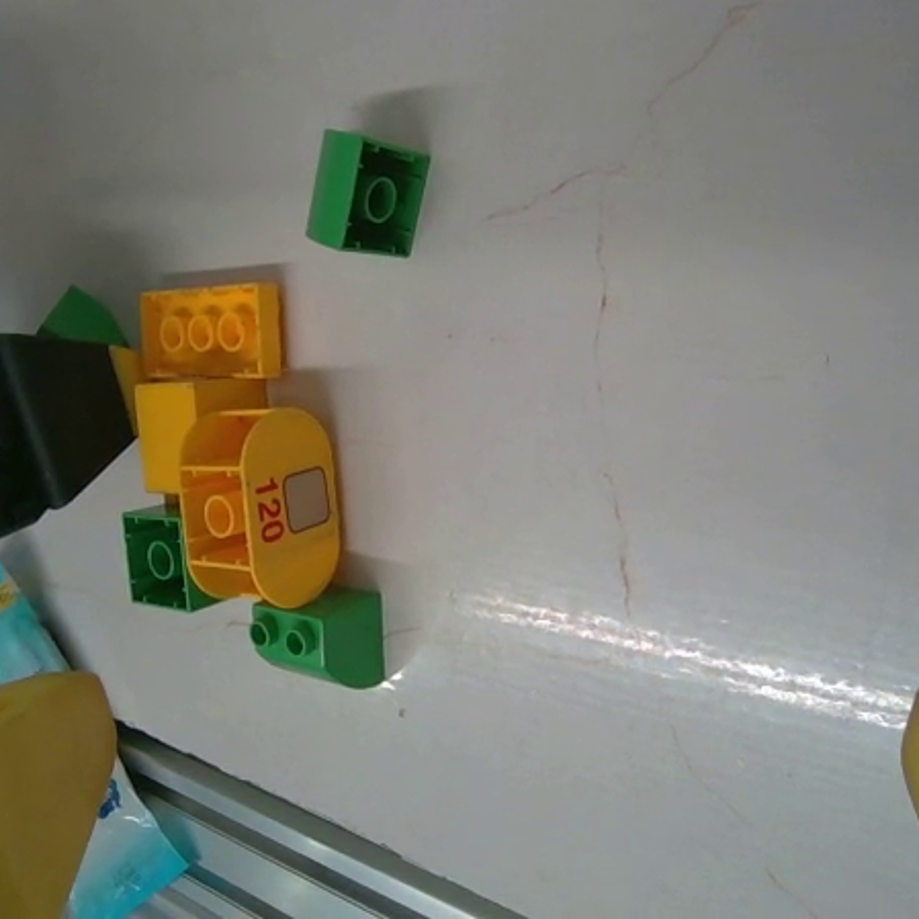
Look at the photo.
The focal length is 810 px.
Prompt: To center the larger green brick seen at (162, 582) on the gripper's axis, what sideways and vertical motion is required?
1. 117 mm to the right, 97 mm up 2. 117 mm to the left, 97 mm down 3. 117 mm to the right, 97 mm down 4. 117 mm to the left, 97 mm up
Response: 2.

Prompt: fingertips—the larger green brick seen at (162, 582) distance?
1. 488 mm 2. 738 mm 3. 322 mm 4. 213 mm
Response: 4.

